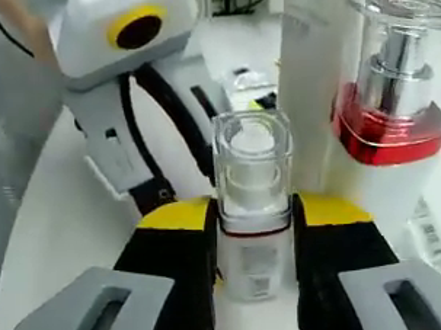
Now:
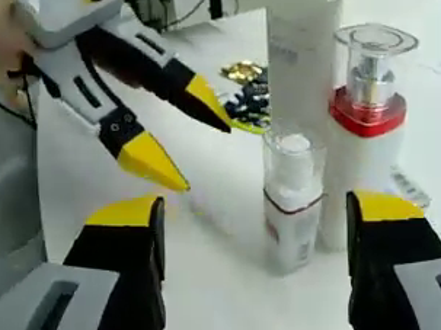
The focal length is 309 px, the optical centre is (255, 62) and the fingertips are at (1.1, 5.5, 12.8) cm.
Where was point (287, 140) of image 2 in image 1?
[242, 136]
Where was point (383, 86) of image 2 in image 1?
[413, 85]
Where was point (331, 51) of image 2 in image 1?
[347, 24]
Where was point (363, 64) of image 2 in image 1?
[387, 49]
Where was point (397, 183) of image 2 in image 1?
[425, 237]
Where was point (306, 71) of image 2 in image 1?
[317, 56]
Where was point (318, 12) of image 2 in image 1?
out of view
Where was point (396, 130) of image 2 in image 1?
[426, 160]
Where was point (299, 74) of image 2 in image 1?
[309, 60]
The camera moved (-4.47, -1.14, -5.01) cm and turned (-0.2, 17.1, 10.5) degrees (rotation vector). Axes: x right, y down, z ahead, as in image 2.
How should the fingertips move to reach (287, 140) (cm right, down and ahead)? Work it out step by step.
Match in image 1: (242, 136)
Lens distortion: small
With the camera's turn undone = (242, 136) rotated by (0.2, -17.1, -10.5) degrees = (161, 149)
Disparity in x = 161 - 287 = -126 px
Pixels from centre = 161 - 255 = -94 px
Depth = (focal length * move right - pixels from centre * move ahead) / disparity = (309 * (-4.47) - (-94) * (-5.01)) / (-126) = (-1381.23 - 470.94) / (-126) = -1852.17 / (-126) = 14.7 cm
Right of the camera = (x - centre x) * depth / focal length = (287 - 255) * 14.7 / 309 = 1.5 cm
Down from the camera = (y - centre y) * depth / focal length = (140 - 62) * 14.7 / 309 = 3.7 cm
From the fingertips = (right, down, depth) - fingertips = (1.5, 3.7, 14.7) - (1.1, 5.5, 12.8) = (0.4, -1.8, 1.9) cm
Between the fingers? no
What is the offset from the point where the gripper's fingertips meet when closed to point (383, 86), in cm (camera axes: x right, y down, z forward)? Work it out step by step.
Match in image 1: (413, 85)
Lens distortion: large, but it has little effect on this depth
With the camera's turn undone = (413, 85) rotated by (0.2, -17.1, -10.5) degrees = (311, 63)
Disparity in x = 311 - 383 = -72 px
Pixels from centre = 311 - 255 = 56 px
Depth = (focal length * move right - pixels from centre * move ahead) / disparity = (309 * (-4.47) - 56 * (-5.01)) / (-72) = (-1381.23 - (-280.56)) / (-72) = -1100.67 / (-72) = 15.3 cm
Right of the camera ≈ 6.8 cm
Down from the camera ≈ 1.3 cm
From the fingertips = (right, down, depth) - fingertips = (6.8, 1.3, 15.3) - (1.1, 5.5, 12.8) = (5.7, -4.2, 2.5) cm
Between the fingers? no
